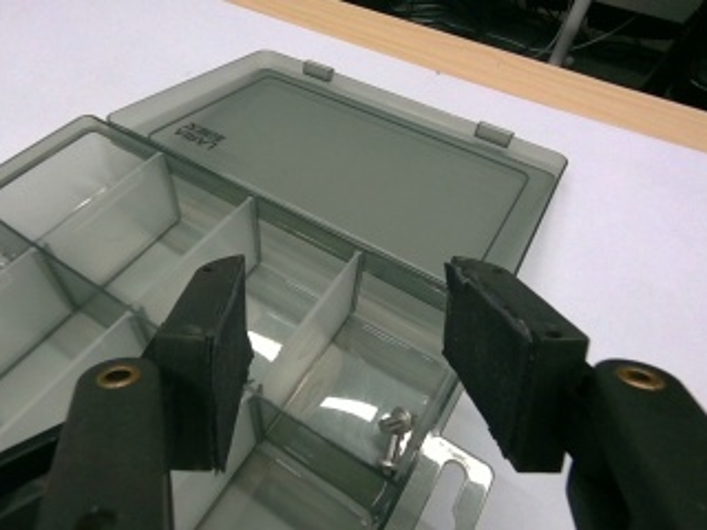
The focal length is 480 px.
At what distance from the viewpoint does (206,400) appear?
71mm

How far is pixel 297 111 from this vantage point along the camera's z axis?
28.3 cm

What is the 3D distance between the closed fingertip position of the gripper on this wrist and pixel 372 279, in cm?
9.3

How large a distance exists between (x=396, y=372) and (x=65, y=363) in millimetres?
130

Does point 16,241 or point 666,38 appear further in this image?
point 666,38

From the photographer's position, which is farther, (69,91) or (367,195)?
(69,91)

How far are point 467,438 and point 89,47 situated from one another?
348 millimetres

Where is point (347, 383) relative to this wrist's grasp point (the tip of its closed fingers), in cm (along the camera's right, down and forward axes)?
(0.0, 3.7, 7.1)

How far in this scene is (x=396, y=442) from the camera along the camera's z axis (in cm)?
17.1

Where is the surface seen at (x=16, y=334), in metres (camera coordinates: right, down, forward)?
(-0.127, 0.026, 0.168)

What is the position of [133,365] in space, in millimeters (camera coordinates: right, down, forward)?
(-32, 15, 68)

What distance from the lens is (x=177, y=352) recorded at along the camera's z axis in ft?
0.230

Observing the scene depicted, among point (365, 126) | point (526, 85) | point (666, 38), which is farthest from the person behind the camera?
point (666, 38)

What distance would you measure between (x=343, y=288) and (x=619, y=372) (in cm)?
10.8

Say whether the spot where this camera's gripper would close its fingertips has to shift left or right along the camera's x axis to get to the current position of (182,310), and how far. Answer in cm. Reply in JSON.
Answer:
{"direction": "left", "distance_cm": 2.6}

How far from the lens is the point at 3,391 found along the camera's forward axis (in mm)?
167

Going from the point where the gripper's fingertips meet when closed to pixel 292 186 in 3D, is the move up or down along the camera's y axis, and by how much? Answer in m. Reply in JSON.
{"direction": "up", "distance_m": 0.048}

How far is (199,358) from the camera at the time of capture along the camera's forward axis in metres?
0.070

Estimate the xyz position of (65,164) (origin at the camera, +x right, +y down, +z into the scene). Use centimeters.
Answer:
(-13.1, -4.6, 20.5)

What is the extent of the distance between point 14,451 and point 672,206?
29.9 centimetres

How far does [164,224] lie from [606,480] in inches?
7.86

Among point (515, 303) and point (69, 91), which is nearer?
point (515, 303)

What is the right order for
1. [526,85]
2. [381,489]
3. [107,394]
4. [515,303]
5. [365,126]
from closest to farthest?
1. [107,394]
2. [515,303]
3. [381,489]
4. [365,126]
5. [526,85]

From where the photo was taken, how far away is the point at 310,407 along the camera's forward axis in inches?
6.92

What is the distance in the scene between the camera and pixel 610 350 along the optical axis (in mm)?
207

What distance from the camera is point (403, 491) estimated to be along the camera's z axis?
0.413 feet

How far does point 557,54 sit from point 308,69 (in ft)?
4.691
